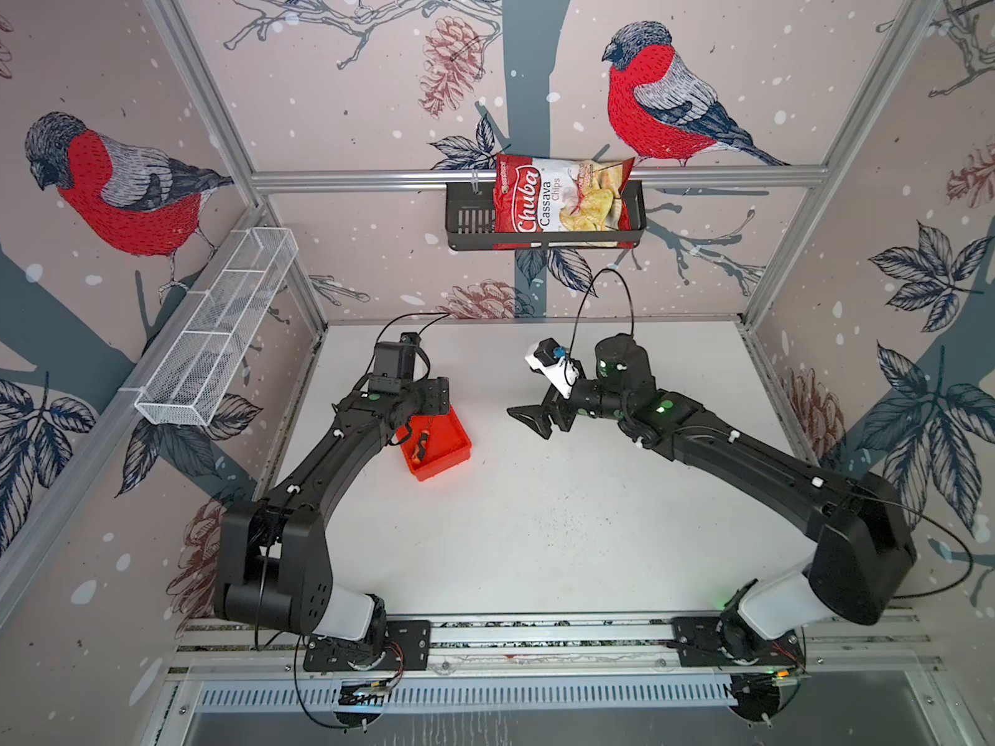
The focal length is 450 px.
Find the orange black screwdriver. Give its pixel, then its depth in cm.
(418, 455), 95.4 cm
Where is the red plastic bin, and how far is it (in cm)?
(445, 450), 94.5 cm
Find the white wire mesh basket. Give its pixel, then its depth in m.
(227, 316), 0.815 m
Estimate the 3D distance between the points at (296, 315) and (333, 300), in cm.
10.1
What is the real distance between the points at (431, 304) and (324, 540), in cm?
85.5
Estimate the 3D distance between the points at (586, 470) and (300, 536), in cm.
64.2
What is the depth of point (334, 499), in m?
0.50
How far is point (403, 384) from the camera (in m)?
0.69
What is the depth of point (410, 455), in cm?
94.1
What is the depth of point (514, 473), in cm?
95.5
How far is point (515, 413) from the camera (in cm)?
72.6
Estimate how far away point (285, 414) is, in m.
1.11
